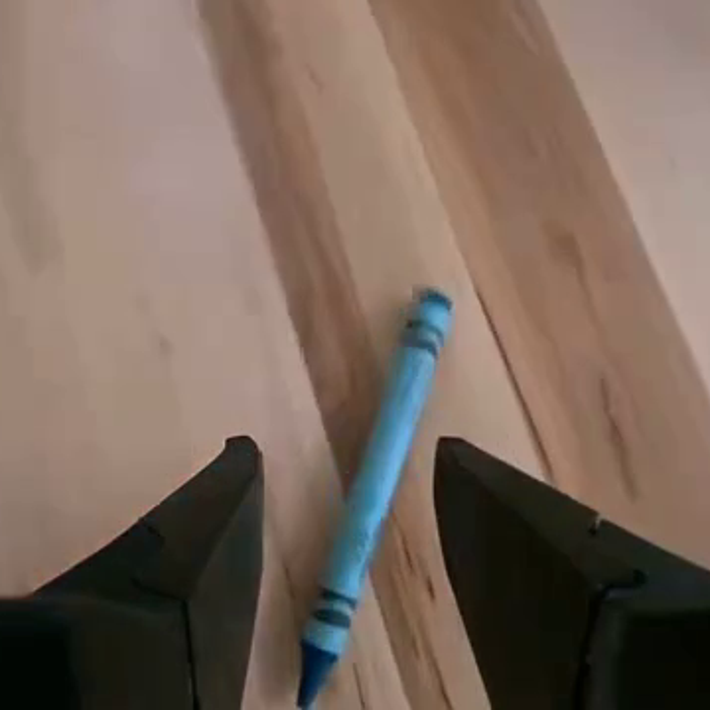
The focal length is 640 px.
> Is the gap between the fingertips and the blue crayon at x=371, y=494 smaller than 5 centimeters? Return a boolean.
true
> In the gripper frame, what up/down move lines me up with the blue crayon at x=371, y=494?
2.0 centimeters down
